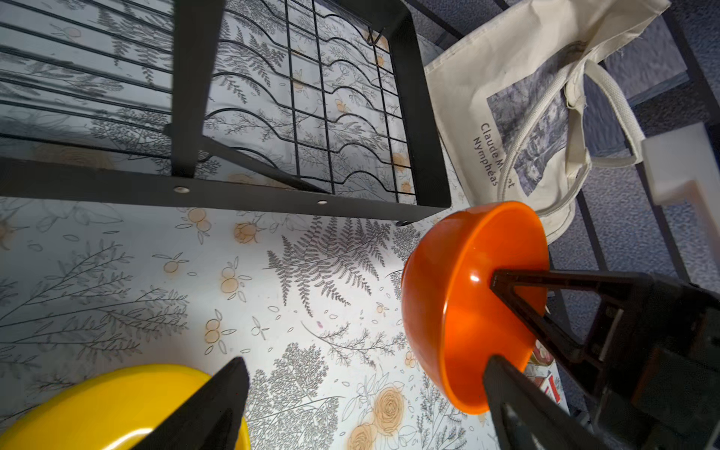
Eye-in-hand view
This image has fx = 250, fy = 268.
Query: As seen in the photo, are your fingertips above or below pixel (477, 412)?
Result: above
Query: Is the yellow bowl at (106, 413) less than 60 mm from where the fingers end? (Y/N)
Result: N
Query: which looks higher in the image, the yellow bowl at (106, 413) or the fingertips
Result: the fingertips
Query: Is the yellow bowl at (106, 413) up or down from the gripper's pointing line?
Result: down
